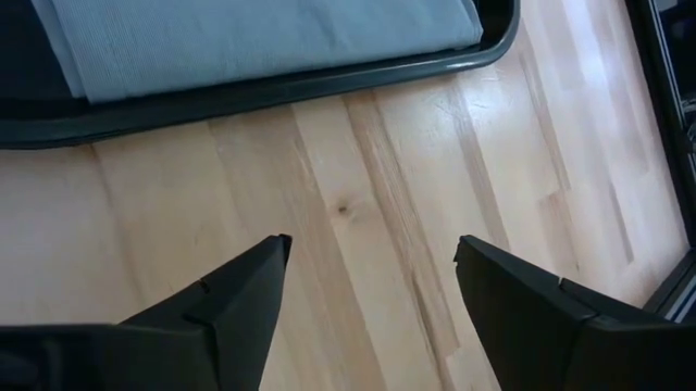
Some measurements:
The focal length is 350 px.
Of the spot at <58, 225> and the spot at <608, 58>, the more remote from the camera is the spot at <608, 58>.
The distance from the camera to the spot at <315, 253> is eighteen centimetres.
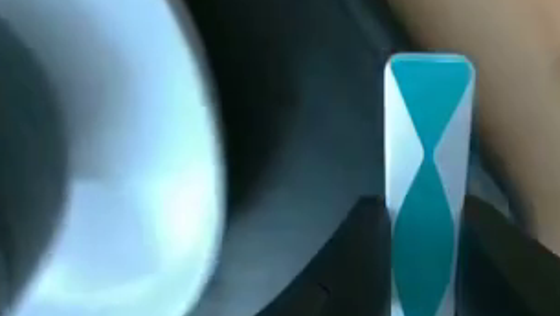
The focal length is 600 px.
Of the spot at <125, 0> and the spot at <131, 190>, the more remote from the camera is the spot at <131, 190>.
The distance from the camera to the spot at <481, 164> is nineteen centimetres.
